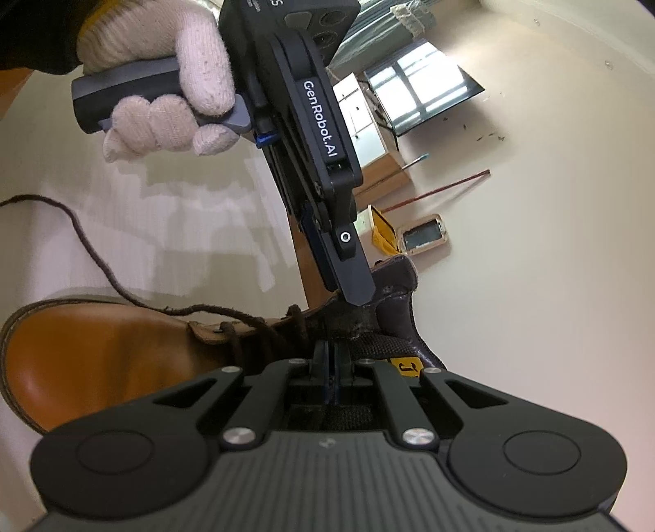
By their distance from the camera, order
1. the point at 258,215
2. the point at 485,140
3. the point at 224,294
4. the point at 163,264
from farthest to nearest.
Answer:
the point at 485,140 > the point at 258,215 > the point at 224,294 > the point at 163,264

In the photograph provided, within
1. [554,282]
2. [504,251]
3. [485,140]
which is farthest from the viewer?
[485,140]

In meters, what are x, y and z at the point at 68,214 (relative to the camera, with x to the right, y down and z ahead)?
(-0.210, -0.048, 0.177)

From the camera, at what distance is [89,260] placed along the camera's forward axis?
18.6 cm

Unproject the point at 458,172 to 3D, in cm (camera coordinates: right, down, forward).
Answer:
(81.4, -62.8, 169.6)

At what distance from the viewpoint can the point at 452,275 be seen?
152.5 cm

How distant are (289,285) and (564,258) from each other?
1402mm

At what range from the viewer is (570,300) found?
1066 mm

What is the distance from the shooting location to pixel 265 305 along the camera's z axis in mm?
347

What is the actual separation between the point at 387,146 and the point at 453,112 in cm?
68.5

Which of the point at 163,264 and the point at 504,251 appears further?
the point at 504,251

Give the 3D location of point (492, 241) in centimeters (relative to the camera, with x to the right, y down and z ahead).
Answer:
(86.4, -17.3, 142.9)

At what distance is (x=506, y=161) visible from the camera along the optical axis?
149.9 cm

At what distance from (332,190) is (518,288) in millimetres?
1472

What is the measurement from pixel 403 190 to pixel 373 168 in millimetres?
251

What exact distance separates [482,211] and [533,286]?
522 millimetres

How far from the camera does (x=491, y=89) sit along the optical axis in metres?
1.709

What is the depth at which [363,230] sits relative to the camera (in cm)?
158.6

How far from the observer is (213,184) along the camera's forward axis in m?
0.343

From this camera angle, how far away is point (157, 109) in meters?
0.113

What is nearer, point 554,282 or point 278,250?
point 278,250

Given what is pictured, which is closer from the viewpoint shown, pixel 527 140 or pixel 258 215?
pixel 258 215

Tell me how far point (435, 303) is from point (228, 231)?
1389mm
